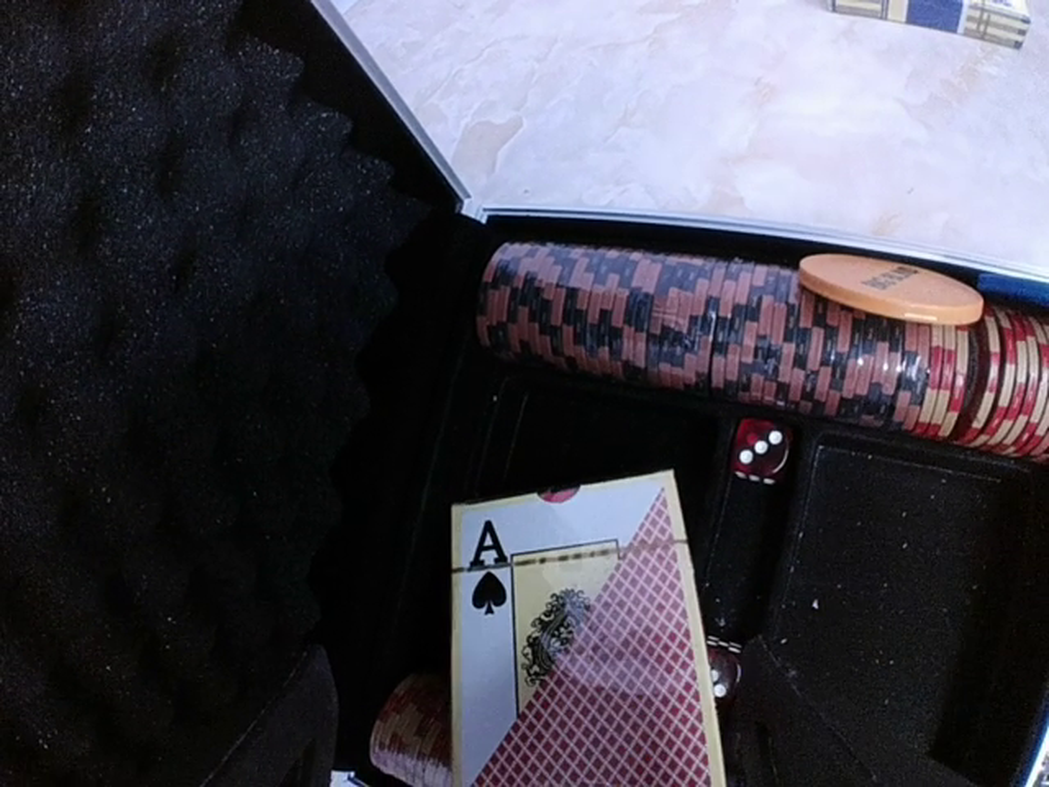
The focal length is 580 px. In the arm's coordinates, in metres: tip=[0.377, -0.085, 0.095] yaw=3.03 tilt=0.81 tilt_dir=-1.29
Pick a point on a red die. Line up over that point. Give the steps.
Red die: at (762, 441)
Going straight down, the gripper lands at: (599, 644)
Gap right in the image ≈ 0.044 m
Gap up in the image ≈ 0.050 m
Image right, in the arm's axes = (cos(yaw), sin(yaw)) = (cos(3.03), sin(3.03)) = (-0.994, 0.111)
Image up, in the arm's axes = (-sin(yaw), cos(yaw)) = (-0.111, -0.994)
Move = gap right × image right + gap up × image up = 0.044 × (-0.994, 0.111) + 0.050 × (-0.111, -0.994) = (-0.049, -0.045) m
Goal = tip + move = (0.377, -0.085) + (-0.049, -0.045) = (0.328, -0.130) m
Length of the move = √((-0.049)² + (-0.045)²) = 0.067 m
Lined up before moving (within 0.02 m)? 0.067 ≥ 0.02, so no
